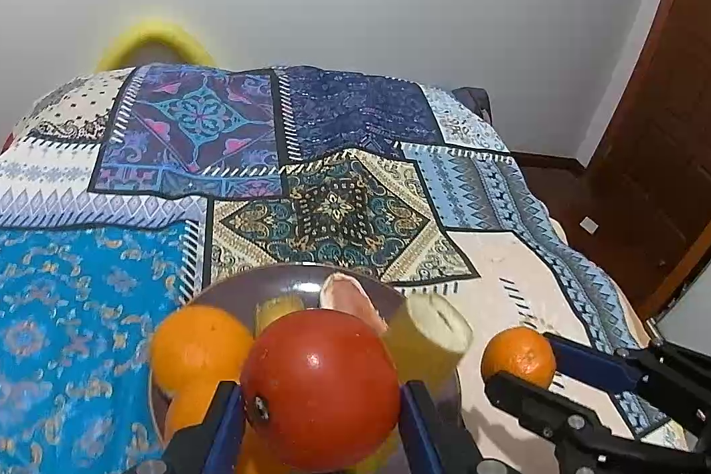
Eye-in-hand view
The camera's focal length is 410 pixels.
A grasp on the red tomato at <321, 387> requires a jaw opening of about 0.042 m.
